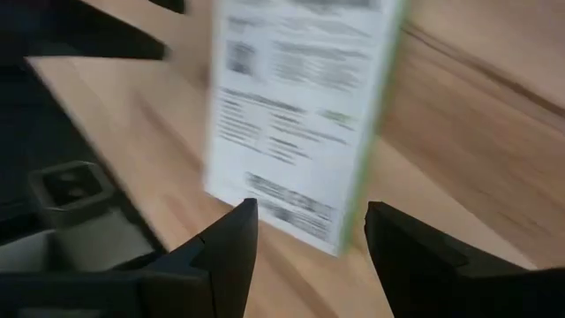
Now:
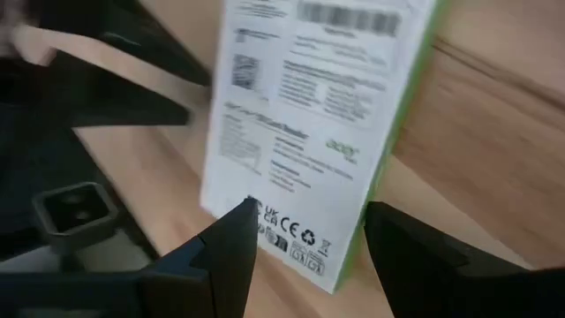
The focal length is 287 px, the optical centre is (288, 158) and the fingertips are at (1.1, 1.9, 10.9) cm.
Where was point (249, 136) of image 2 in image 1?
[248, 117]
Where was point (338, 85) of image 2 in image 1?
[328, 59]
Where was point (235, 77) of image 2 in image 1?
[231, 63]
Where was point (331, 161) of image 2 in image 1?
[327, 130]
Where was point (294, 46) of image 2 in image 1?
[283, 28]
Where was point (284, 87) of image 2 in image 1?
[278, 67]
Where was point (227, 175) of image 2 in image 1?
[229, 156]
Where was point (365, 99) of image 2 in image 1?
[354, 69]
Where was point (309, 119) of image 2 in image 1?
[303, 94]
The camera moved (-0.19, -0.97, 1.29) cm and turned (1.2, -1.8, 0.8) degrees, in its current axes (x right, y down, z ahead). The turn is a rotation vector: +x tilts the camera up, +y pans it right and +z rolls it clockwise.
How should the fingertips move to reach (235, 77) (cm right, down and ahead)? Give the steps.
Same point in image 1: (231, 63)
Lens distortion: small
With the camera's turn undone = (231, 63) rotated by (-1.2, 1.8, -0.8) degrees = (239, 71)
Disparity in y = 71 - 77 = -6 px, too small to triangulate
Depth by eye: about 12.6 cm
Right of the camera = (x - centre x) * depth / focal length = (235 - 288) * 12.6 / 287 = -2.3 cm
Down from the camera = (y - centre y) * depth / focal length = (77 - 158) * 12.6 / 287 = -3.6 cm
Offset = (right, down, depth) - fingertips = (-2.3, -3.6, 12.6) - (1.1, 1.9, 10.9) = (-3.4, -5.5, 1.7) cm
Between the fingers? no
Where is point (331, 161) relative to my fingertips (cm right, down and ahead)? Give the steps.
Same point in image 1: (327, 130)
Lens distortion: small
With the camera's turn undone = (327, 130) rotated by (-1.2, 1.8, -0.8) degrees = (336, 135)
Disparity in y = 135 - 161 = -26 px
Pixels from centre = 135 - 158 = -23 px
Depth = (focal length * move down - pixels from centre * move ahead) / disparity = (287 * (-0.97) - (-23) * 1.29) / (-26) = (-278.39 - (-29.67)) / (-26) = -248.72 / (-26) = 9.6 cm
Right of the camera = (x - centre x) * depth / focal length = (331 - 288) * 9.6 / 287 = 1.4 cm
Down from the camera = (y - centre y) * depth / focal length = (161 - 158) * 9.6 / 287 = 0.1 cm
Offset = (right, down, depth) - fingertips = (1.4, 0.1, 9.6) - (1.1, 1.9, 10.9) = (0.3, -1.8, -1.3) cm
Between the fingers? no
